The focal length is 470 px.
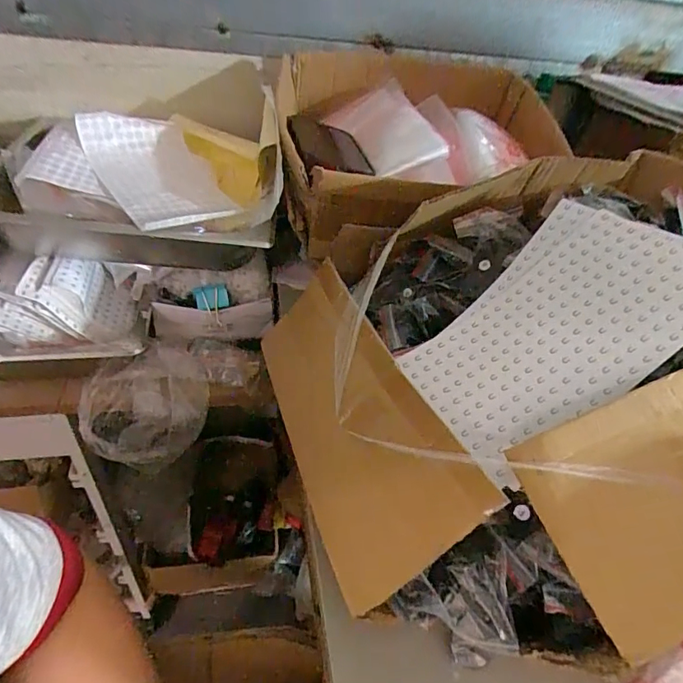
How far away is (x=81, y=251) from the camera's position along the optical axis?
52.3cm

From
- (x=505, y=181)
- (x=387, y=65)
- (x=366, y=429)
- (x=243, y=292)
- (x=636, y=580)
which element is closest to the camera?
(x=636, y=580)

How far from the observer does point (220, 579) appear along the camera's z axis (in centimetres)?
89.9

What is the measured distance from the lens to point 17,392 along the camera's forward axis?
543 mm

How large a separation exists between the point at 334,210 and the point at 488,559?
371 mm

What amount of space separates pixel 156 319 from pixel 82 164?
19.9 cm

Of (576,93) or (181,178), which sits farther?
(576,93)

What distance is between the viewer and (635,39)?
722 mm

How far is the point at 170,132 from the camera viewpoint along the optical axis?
0.616m

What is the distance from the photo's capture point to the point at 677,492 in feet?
0.930

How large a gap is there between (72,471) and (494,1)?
34.97 inches

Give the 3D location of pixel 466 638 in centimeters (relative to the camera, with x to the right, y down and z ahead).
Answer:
(8.3, 19.6, 31.3)

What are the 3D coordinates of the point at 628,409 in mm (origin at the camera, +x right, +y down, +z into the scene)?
(179, 42, 297)

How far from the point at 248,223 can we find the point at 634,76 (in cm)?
68.0

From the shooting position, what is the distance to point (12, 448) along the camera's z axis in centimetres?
58.7

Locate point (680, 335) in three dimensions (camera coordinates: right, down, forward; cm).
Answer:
(23.5, -0.4, 32.9)

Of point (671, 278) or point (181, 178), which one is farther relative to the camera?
point (181, 178)

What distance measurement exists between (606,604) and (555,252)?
10.52 inches

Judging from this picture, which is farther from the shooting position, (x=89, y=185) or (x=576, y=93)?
(x=576, y=93)

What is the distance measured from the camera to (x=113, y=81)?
25.48 inches

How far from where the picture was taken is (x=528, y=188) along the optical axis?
471 mm

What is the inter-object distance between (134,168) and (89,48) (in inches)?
7.71

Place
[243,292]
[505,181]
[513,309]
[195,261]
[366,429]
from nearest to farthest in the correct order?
1. [366,429]
2. [513,309]
3. [505,181]
4. [195,261]
5. [243,292]
